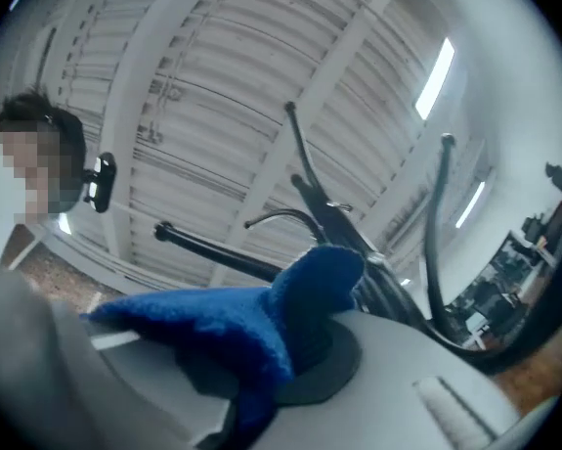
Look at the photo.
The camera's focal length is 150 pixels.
Query: Measure how far the spot at (145, 220) and the spot at (377, 219) are from each other.
Options: 3.37m | 2.36m
Result: 3.37m
Query: Find out if the spot at (145, 220) is farther than 1.3m from the camera
Options: Yes | No
Result: Yes
Query: what is distance of the spot at (388, 147) to the camera
Options: 1.05m | 0.47m | 0.70m | 1.57m
Result: 1.57m
Query: Tell me the distance from the viewpoint to the spot at (172, 154).
Options: 0.72m | 1.27m
Result: 1.27m
Query: From this vantage point, how far off is the spot at (237, 240)?
Options: 1.74m | 3.48m
Result: 1.74m
Query: closer to camera: the spot at (377, 219) or the spot at (341, 129)?
Options: the spot at (377, 219) | the spot at (341, 129)
Result: the spot at (341, 129)
Query: From this vantage point, how far off is the spot at (294, 146)?
Options: 1.23m | 2.38m
Result: 1.23m
Query: Can you measure the spot at (294, 146) to the spot at (172, 154)?
Options: 1.31m | 2.50m | 0.35m | 0.68m
Result: 1.31m
